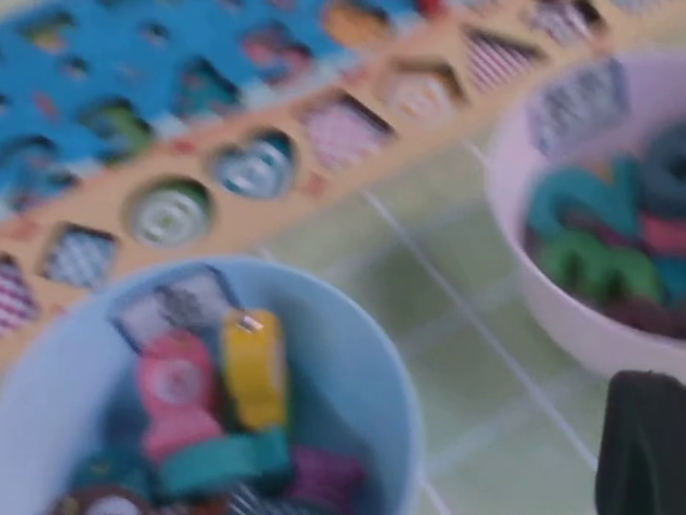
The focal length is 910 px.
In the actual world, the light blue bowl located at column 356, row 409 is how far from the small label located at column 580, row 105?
About 14.1 centimeters, straight-line.
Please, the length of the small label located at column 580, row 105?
Approximately 3.8 centimeters.
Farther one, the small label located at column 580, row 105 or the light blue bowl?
That would be the small label.
